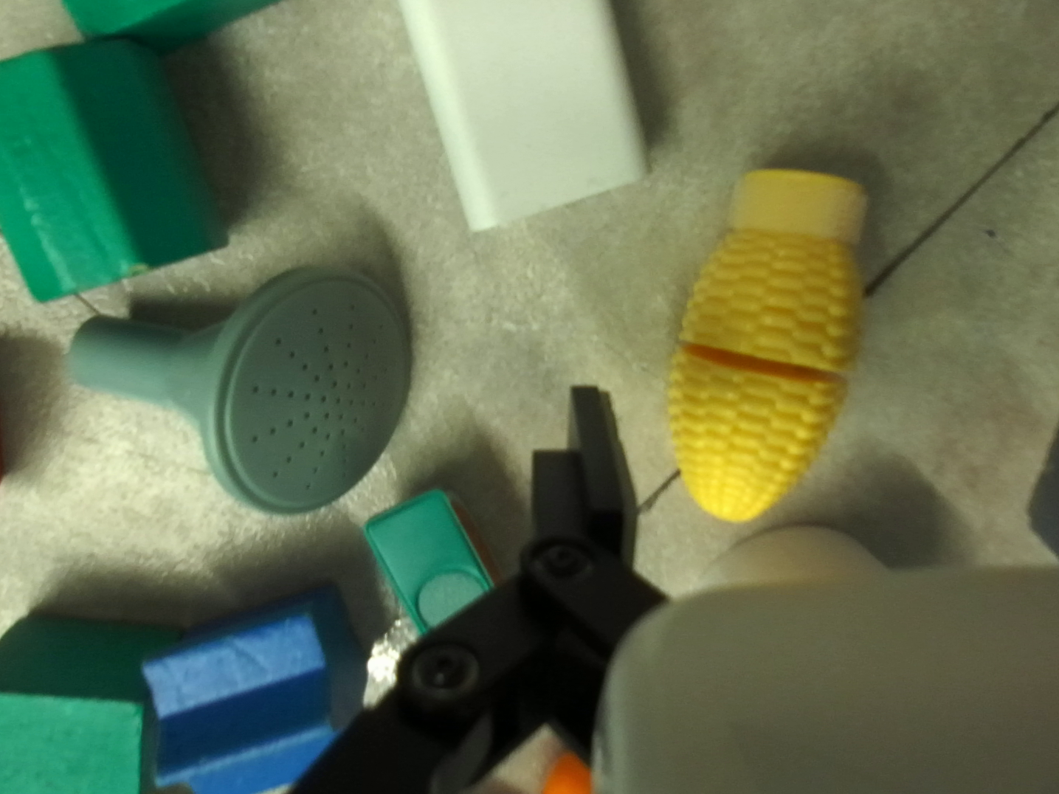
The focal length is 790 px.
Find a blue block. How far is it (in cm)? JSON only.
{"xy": [257, 692], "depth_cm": 17.8}
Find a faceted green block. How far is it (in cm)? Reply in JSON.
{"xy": [85, 166], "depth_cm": 14.1}
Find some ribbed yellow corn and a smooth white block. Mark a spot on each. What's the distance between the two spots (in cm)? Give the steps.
Ribbed yellow corn: pixel (766, 345), depth ≈ 16.0 cm
Smooth white block: pixel (528, 101), depth ≈ 15.6 cm
Gap across the image ≈ 6.8 cm
Depth gap = 16.0 − 15.6 = 0.4 cm
Total distance = √(gap across the image² + depth gap²) = √(6.8² + 0.4²) = 6.8 cm
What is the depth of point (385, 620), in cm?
21.0
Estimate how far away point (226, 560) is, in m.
0.20
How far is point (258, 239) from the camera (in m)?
0.18
